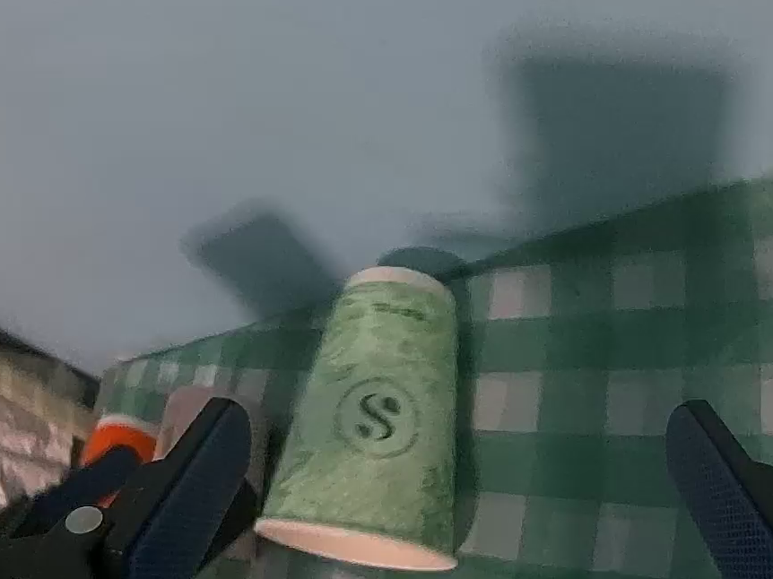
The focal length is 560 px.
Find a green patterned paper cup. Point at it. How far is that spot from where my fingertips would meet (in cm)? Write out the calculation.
Where the fingertips would meet: pixel (463, 411), depth ~ 12.9 cm
Green patterned paper cup: pixel (362, 488), depth ~ 18.9 cm
Ahead = object depth - fingertip depth = 18.9 - 12.9 = 6.0 cm
Right of the fingertips ~ -3.6 cm
Down from the fingertips ~ 4.8 cm
Total distance = sqrt(ahead**2 + right**2 + down**2) = sqrt(6.0**2 + (-3.6)**2 + 4.8**2) = 8.5 cm
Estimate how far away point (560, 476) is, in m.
0.223
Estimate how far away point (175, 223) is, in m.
0.306
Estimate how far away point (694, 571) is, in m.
0.171
